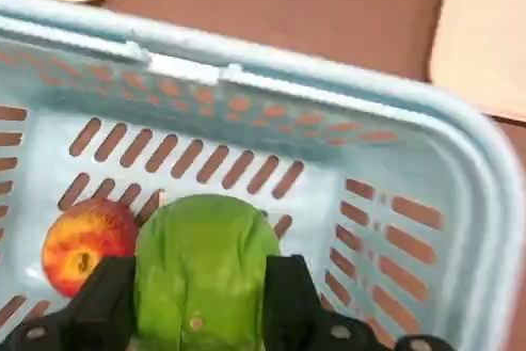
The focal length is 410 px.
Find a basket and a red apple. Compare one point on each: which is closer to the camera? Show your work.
Basket: at (31, 106), depth ≈ 32.5 cm
Red apple: at (97, 228), depth ≈ 29.0 cm
Comparison: 29.0 < 32.5
Closer to the camera: red apple
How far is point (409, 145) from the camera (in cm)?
21.1
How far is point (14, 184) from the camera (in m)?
0.328
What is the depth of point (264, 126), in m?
0.314
